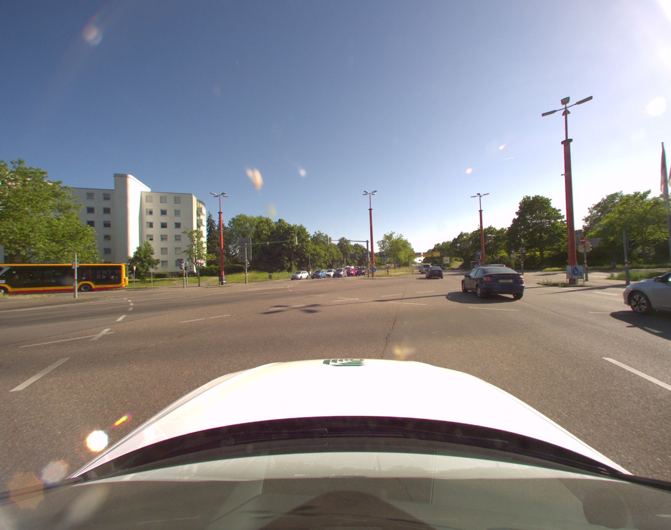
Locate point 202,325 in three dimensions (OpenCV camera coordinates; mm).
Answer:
(-3745, 1659, 6800)

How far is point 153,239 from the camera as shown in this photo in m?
53.7

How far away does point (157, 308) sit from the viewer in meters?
11.3

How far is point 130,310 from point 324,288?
1089cm

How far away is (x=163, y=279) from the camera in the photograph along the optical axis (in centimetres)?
4470

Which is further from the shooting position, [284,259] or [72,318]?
[284,259]

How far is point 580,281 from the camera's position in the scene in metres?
18.9

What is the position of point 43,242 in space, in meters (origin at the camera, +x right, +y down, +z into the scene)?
(-36.08, -2.54, 30.49)

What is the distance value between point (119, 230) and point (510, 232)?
76314mm

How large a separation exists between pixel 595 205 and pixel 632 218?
2440cm

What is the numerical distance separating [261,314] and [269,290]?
1068 cm

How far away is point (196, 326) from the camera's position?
665 cm

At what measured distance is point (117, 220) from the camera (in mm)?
48445

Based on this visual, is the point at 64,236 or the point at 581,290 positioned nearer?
the point at 581,290

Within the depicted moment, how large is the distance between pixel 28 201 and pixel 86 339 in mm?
39997

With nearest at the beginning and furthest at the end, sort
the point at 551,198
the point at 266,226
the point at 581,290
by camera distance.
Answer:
the point at 581,290 → the point at 551,198 → the point at 266,226

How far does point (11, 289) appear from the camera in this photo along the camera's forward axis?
25.4m

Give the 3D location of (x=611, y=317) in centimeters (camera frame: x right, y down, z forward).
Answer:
(719, 143, 666)

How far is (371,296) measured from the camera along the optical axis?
40.3ft

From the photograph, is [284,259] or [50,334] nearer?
[50,334]

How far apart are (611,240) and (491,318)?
53.4 m

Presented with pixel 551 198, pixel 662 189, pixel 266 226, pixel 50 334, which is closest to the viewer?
pixel 50 334

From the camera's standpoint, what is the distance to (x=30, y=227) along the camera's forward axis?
2951 cm
